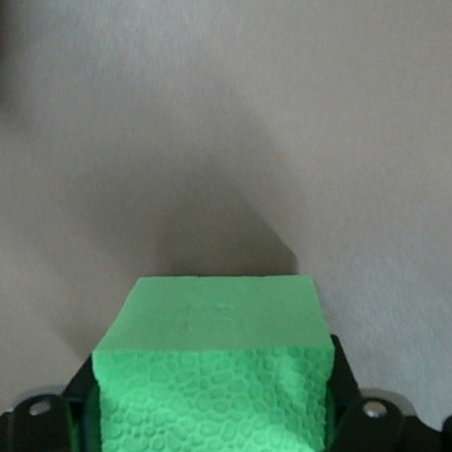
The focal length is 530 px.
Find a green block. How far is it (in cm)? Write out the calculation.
Position in the image: (214, 366)
Edges: (101, 388), (326, 388)
Apparent size = 326 - 101 = 225 px
Real size: about 5.6 cm
Distance from the camera = focal length * real size / apparent size = 530 * 5.6 / 225 = 13.2 cm
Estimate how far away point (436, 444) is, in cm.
10.8
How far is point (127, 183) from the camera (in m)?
0.19
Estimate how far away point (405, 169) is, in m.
0.19
